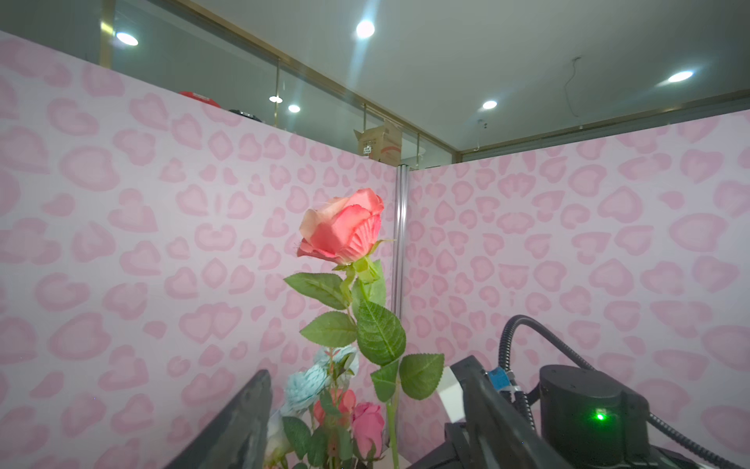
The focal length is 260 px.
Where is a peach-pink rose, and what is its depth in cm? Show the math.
Location: (340, 230)
Opposite edges: (304, 217), (379, 230)
Span in pixels = √((379 − 304)² + (230 − 217)²) = 76 px
True span ≈ 6.1 cm
Distance from the camera = focal length × true span ÷ span in pixels = 260 × 6.1 ÷ 76 = 20.9 cm
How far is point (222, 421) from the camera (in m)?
0.070
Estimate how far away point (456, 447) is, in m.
0.248
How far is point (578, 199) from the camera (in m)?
0.634
